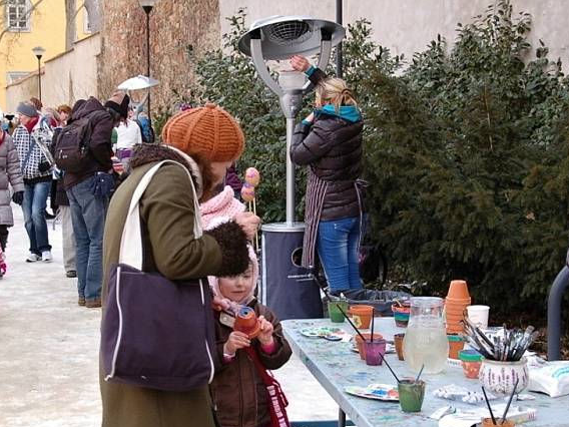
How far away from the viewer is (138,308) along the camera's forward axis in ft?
8.33

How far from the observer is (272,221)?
28.6ft

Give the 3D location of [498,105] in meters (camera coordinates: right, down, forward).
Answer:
(1.45, -0.73, 6.66)

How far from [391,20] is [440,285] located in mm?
4682

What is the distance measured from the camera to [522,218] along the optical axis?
6201 mm

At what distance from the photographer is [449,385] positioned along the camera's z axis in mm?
2922

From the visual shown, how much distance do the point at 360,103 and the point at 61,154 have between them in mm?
2608

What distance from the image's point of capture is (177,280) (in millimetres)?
2603

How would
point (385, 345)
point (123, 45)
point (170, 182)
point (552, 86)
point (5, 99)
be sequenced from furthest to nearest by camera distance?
point (5, 99) > point (123, 45) > point (552, 86) > point (385, 345) > point (170, 182)

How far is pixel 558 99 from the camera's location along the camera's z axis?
7.30 meters

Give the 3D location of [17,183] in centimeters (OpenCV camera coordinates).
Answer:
(-262, -29, 937)

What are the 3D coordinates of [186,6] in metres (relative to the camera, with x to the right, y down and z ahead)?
(-1.95, -4.13, 19.26)

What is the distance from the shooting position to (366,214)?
678 centimetres

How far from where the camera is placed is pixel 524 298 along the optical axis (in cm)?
626

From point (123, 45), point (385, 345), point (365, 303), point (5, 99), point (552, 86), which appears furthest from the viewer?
point (5, 99)

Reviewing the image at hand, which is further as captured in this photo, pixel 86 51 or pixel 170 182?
pixel 86 51

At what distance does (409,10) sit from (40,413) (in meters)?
6.57

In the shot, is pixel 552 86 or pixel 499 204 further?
pixel 552 86

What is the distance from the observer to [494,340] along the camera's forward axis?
2922 millimetres

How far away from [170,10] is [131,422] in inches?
720

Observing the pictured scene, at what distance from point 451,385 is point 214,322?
0.78 m

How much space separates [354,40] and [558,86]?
2.96 m

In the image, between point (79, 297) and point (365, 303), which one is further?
point (79, 297)
